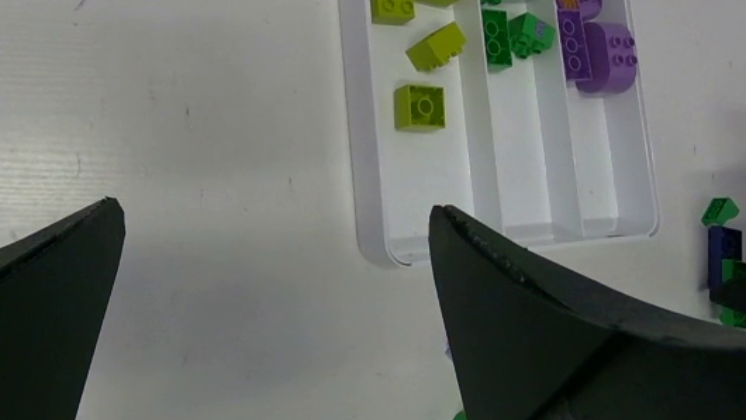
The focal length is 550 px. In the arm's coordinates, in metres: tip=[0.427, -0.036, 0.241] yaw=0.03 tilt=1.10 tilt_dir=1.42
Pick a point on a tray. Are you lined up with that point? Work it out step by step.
Tray: at (524, 193)
Where the gripper would land if lowered vertically: (168, 235)
Gap right in the image ≈ 0.291 m
Gap up in the image ≈ 0.041 m
Image right, in the arm's axes = (cos(yaw), sin(yaw)) = (cos(0.03), sin(0.03)) = (1.000, 0.030)
Image up, in the arm's axes = (-sin(yaw), cos(yaw)) = (-0.030, 1.000)
Move = gap right * image right + gap up * image up = 0.291 * (1.000, 0.030) + 0.041 * (-0.030, 1.000) = (0.290, 0.050) m
Goal = tip + move = (0.427, -0.036) + (0.290, 0.050) = (0.717, 0.014) m
Length of the move = sqrt(0.290^2 + 0.050^2) = 0.294 m
Lined up (within 0.02 m)? 0.294 >= 0.02, so no
